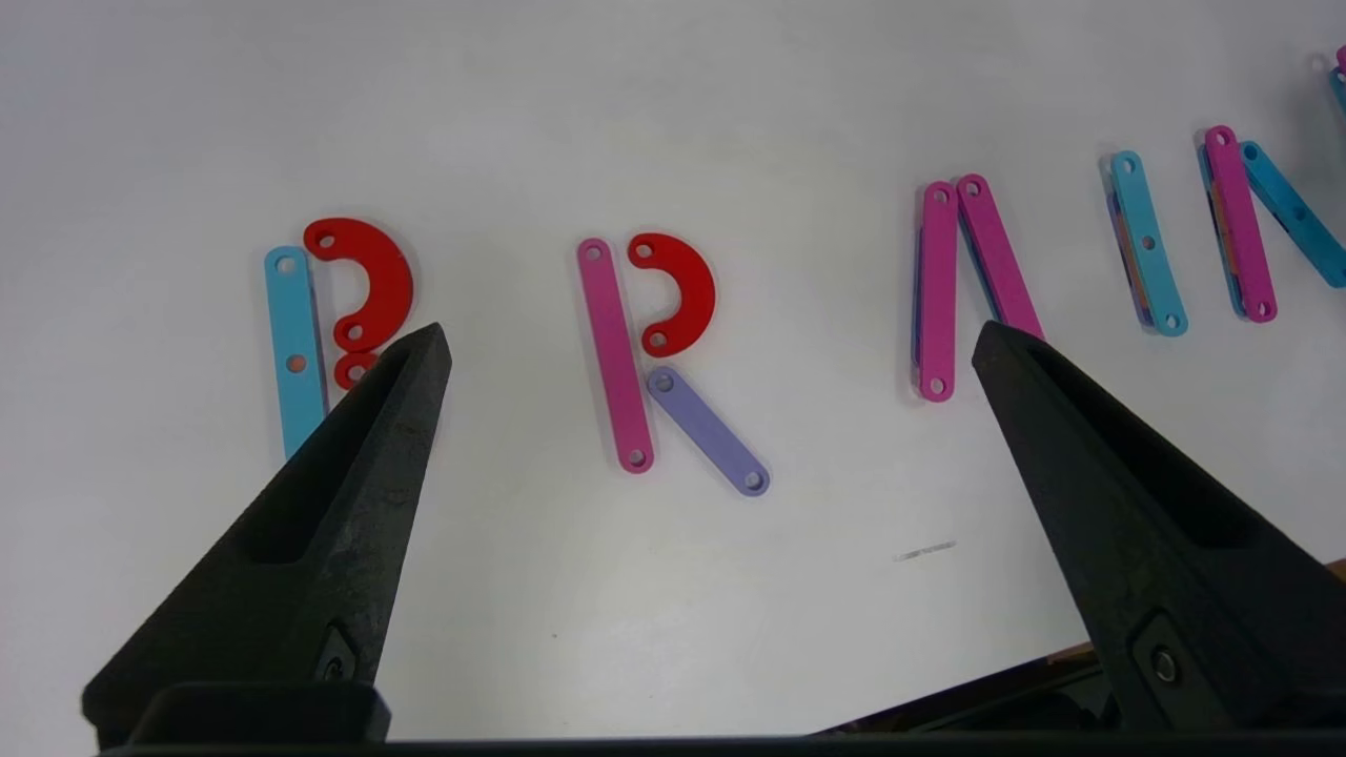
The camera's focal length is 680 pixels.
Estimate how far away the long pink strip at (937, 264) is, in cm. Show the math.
Actual size ≈ 13.1 cm
Endpoints: (935, 401), (939, 182)
Apparent size = √((939 − 935)² + (401 − 182)²) = 219 px
Depth = focal length × actual size / apparent size = 680 × 13.1 / 219 = 40.7 cm
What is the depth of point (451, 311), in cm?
36.0
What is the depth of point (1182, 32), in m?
0.455
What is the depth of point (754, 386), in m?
0.377
